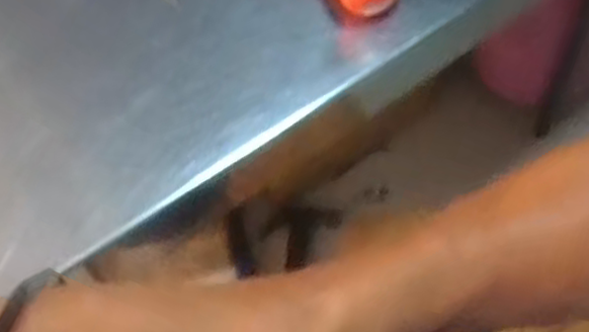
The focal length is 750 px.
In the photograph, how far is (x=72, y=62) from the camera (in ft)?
1.654

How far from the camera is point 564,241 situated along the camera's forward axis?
31.1 cm

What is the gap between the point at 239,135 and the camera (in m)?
0.466

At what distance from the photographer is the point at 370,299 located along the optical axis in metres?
0.264

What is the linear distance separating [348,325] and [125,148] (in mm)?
244

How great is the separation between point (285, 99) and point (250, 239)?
2.391 feet

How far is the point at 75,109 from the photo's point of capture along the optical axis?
479mm

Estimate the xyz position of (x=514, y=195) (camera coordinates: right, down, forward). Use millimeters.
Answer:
(94, 13, 318)

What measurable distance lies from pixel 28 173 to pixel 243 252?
754 millimetres

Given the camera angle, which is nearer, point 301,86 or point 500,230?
point 500,230

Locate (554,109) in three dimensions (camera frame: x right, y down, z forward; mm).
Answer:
(484, -105, 1372)

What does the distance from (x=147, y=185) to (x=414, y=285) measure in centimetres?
21.3

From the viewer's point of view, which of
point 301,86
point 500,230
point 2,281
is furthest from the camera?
point 301,86

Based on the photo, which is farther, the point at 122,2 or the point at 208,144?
the point at 122,2

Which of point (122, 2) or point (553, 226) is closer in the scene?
point (553, 226)

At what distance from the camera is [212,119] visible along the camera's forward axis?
472 millimetres

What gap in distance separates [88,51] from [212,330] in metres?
0.324

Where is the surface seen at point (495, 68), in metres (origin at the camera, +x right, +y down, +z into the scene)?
(0.331, -0.161, 1.214)

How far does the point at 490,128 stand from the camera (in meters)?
1.349

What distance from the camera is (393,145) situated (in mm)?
1313

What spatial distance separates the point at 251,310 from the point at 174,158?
222 millimetres

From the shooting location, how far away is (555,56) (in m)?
1.250

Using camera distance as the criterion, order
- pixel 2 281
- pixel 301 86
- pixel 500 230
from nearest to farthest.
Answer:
pixel 500 230, pixel 2 281, pixel 301 86
